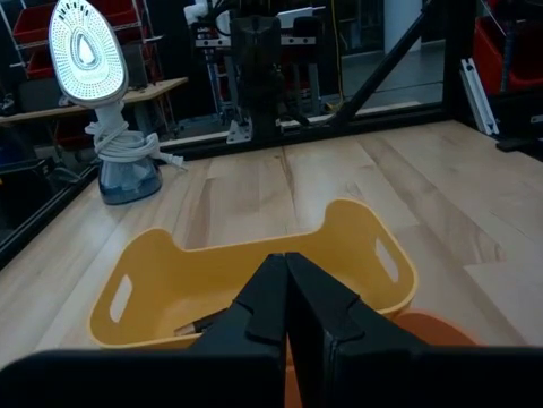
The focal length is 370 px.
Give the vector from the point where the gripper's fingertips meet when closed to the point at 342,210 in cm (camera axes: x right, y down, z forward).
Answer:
(5.6, -1.5, 20.3)

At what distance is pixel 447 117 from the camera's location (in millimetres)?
731

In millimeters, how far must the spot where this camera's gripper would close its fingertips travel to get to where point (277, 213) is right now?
373

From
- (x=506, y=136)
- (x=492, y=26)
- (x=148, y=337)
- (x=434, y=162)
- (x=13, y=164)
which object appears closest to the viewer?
(x=148, y=337)

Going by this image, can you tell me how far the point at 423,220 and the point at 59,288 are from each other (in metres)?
0.42

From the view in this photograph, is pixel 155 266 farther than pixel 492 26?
No

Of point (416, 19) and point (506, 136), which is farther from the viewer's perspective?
point (416, 19)

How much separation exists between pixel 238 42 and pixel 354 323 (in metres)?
0.50

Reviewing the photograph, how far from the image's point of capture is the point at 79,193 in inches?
26.00

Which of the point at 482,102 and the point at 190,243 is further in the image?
the point at 482,102

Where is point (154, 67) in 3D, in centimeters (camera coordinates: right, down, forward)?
(-109.0, -126.7, 333.7)

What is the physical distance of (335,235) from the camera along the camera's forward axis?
32.3 centimetres

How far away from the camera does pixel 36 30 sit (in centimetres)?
316.4

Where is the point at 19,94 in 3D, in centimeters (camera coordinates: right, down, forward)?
(-201.1, -87.3, 277.8)

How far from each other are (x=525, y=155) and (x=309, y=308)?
0.58 m

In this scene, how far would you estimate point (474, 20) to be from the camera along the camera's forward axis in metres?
0.66

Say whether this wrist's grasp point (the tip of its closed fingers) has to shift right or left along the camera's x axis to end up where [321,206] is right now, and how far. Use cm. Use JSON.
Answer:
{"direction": "right", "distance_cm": 6.2}

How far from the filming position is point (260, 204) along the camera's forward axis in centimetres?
51.5

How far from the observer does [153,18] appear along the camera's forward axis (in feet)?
10.83

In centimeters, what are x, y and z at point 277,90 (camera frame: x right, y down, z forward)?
(1.1, -21.1, 68.6)

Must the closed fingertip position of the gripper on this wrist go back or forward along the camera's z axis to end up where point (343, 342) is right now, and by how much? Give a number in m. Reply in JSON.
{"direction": "back", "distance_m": 0.050}

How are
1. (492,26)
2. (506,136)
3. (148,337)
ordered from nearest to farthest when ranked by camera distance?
1. (148,337)
2. (506,136)
3. (492,26)

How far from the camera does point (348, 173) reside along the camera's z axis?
22.28 inches

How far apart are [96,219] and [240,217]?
235mm

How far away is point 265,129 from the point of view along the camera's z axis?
72.6cm

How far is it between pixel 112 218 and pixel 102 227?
0.03 meters

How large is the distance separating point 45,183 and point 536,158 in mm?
2463
